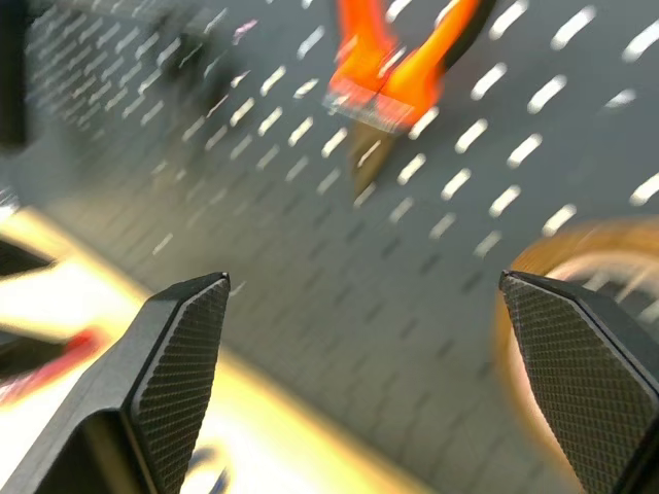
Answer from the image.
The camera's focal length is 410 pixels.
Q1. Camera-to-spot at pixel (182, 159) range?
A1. About 29.5 centimetres from the camera.

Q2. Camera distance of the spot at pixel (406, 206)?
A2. It's about 20.4 centimetres away.

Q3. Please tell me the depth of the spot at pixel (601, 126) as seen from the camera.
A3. I'd say 14.8 centimetres.

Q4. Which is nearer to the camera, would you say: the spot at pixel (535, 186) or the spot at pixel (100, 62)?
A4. Looks like the spot at pixel (535, 186).

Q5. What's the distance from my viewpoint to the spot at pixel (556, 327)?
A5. Approximately 8.2 centimetres.

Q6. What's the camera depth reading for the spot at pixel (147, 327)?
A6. I'd estimate 7.1 centimetres.

